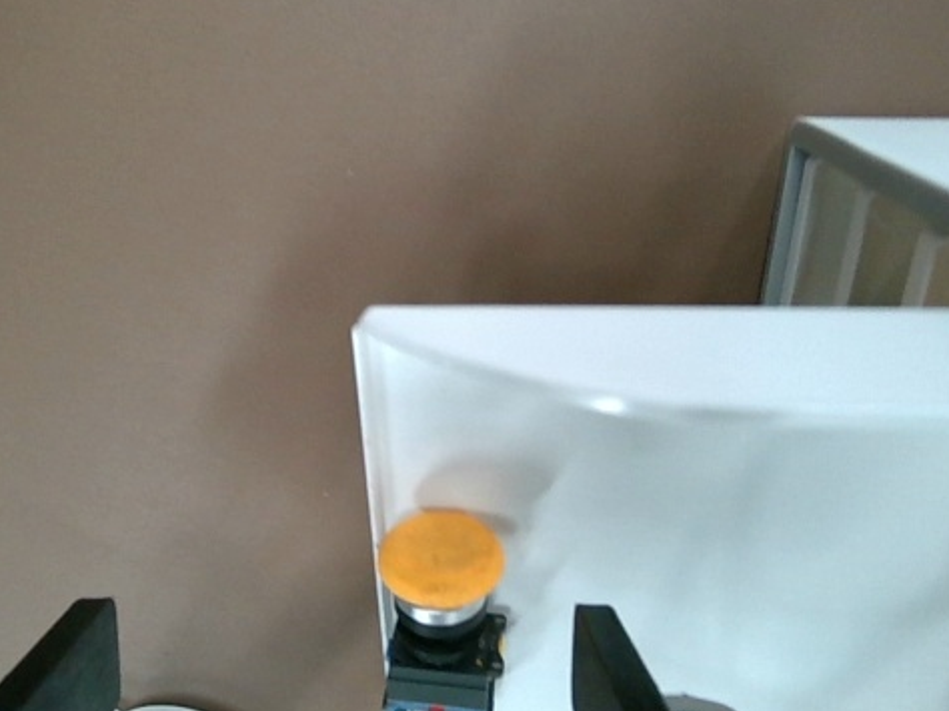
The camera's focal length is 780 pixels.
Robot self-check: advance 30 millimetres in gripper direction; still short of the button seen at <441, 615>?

Yes

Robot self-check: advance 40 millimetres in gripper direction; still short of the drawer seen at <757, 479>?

Yes

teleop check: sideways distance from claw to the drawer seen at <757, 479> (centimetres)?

It's 11.1 centimetres right.

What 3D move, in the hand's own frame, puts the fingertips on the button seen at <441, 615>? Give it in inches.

It's 0.9 inches right, 1.3 inches down and 2.9 inches forward in the gripper's frame.

